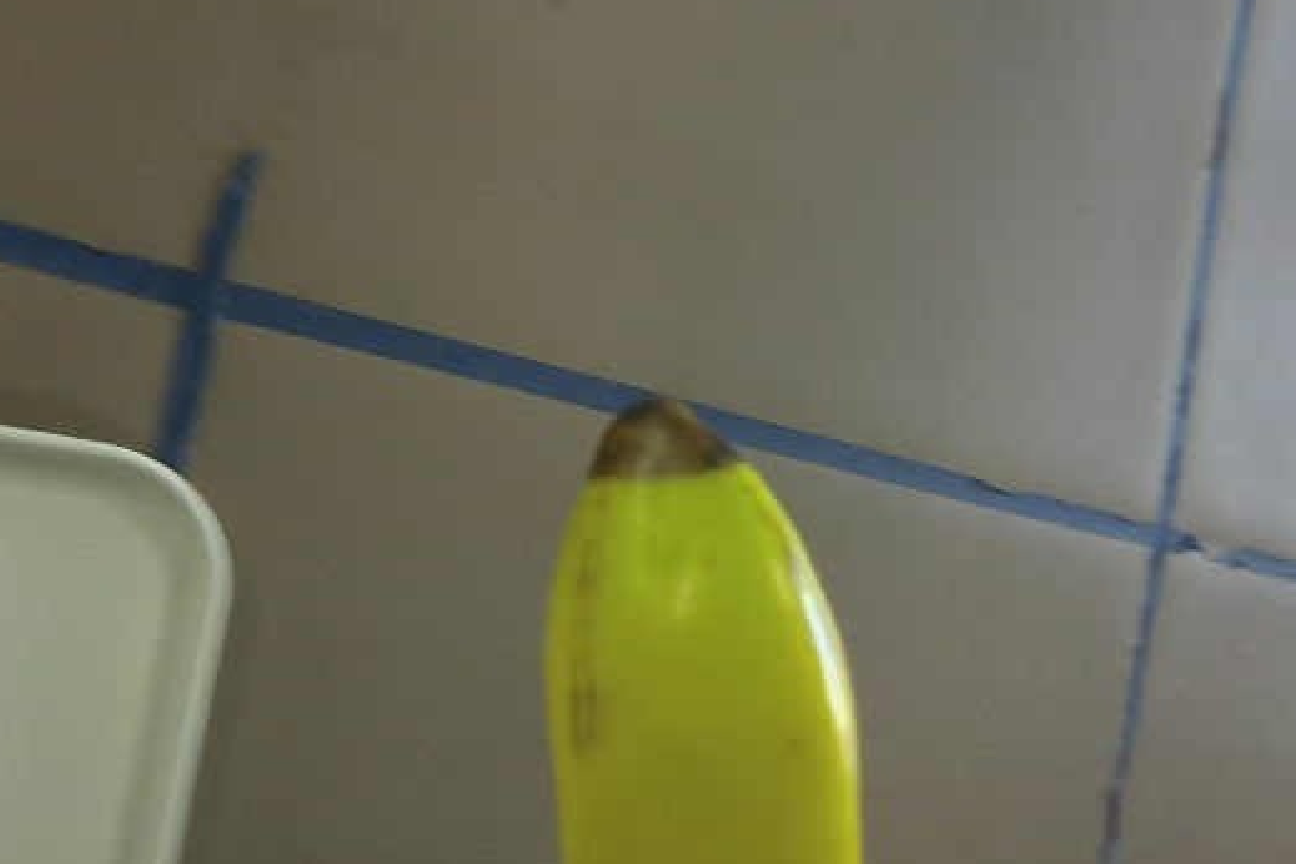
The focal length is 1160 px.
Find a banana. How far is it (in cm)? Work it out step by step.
Position in the image: (697, 680)
Opposite edges: (548, 672), (842, 653)
Size in pixels = √((842 - 548)² + (672 - 653)²) = 295 px
Physical size ≈ 3.2 cm
Distance = focal length × physical size / size in pixels = 1160 × 3.2 / 295 = 12.6 cm
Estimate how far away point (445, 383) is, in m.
0.334
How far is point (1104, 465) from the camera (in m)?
0.478
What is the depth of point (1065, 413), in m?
0.464
